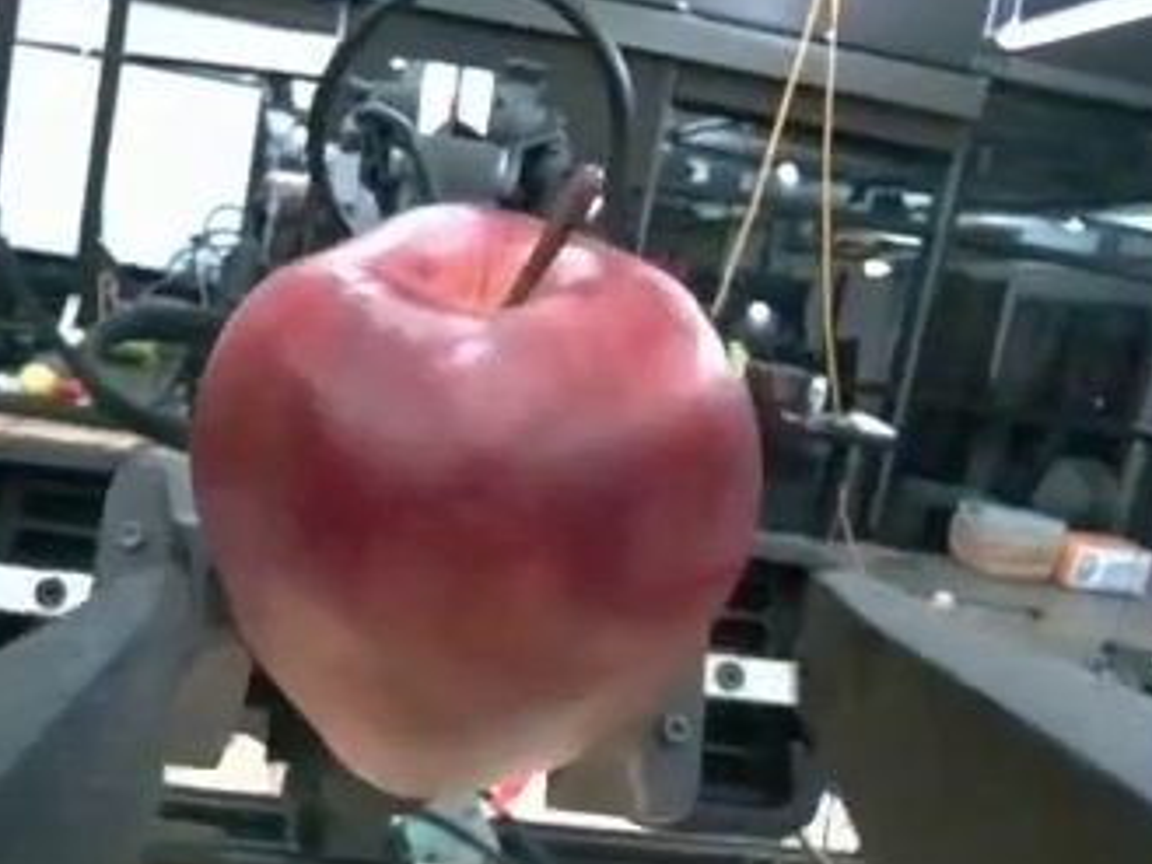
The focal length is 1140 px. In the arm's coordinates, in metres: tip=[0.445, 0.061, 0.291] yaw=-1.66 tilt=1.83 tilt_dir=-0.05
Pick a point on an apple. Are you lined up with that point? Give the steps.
Apple: pixel (481, 491)
Spot straight below the gripper: (523, 632)
Error right in the image ≈ -0.006 m
Error up in the image ≈ 0.000 m
Image right, in the arm's axes = (cos(yaw), sin(yaw)) = (cos(-1.66), sin(-1.66)) = (-0.089, -0.996)
Image up, in the arm's axes = (-sin(yaw), cos(yaw)) = (0.996, -0.089)
Move = error right × image right + error up × image up = -0.006 × (-0.089, -0.996) + 0.000 × (0.996, -0.089) = (0.001, 0.006) m
New position = tip + move = (0.445, 0.061) + (0.001, 0.006) = (0.446, 0.067) m
Distance to move = √(0.001² + 0.006²) = 0.006 m
Lined up (within 0.02 m)? 0.006 < 0.02, so yes
